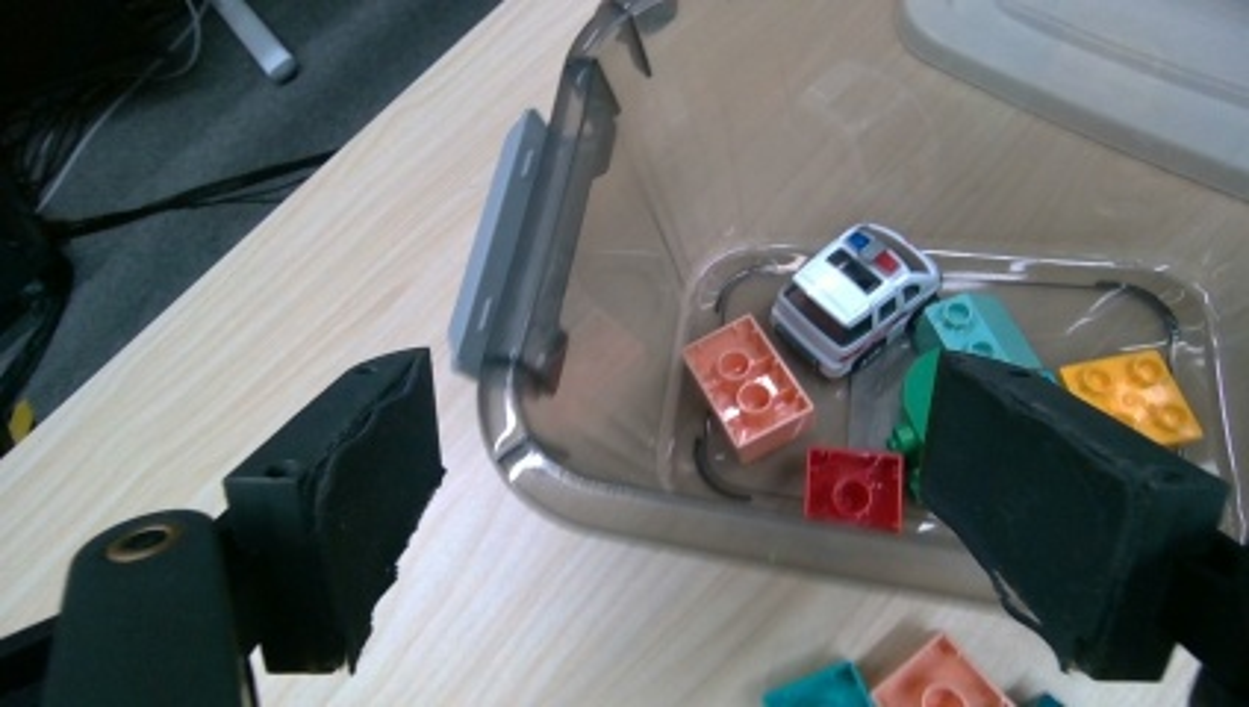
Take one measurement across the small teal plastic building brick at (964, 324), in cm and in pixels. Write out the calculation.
True size ≈ 3.6 cm
Endpoints: (919, 317), (1021, 333)
Apparent size = √((1021 - 919)² + (333 - 317)²) = 103 px
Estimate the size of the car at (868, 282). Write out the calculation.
True size ≈ 5.7 cm
Endpoints: (800, 351), (908, 243)
Apparent size = √((908 - 800)² + (351 - 243)²) = 153 px
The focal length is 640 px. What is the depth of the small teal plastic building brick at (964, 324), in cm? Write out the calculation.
Depth = focal length · true size / apparent size = 640 · 3.6 / 103 = 22.4 cm
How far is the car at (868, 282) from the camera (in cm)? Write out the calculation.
Depth = focal length · true size / apparent size = 640 · 5.7 / 153 = 23.8 cm
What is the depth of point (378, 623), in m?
0.268
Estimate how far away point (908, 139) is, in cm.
29.6
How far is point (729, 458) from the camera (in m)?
0.257
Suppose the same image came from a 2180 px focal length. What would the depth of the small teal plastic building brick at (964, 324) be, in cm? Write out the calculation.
Depth = focal length · true size / apparent size = 2180 · 3.6 / 103 = 76.2 cm
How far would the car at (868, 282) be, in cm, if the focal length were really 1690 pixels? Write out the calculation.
Depth = focal length · true size / apparent size = 1690 · 5.7 / 153 = 63.0 cm
